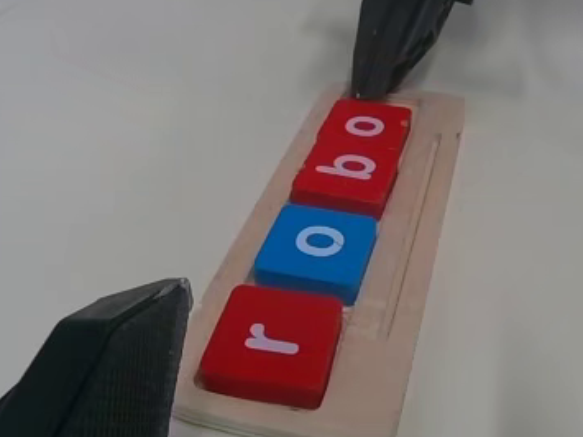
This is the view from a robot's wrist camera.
> distance camera the blue block
Use a full sentence.
The distance between the camera and the blue block comes out to 18.8 cm.
> For a 2 cm opening, is the blue block narrow enough? Reply YES or NO.
NO
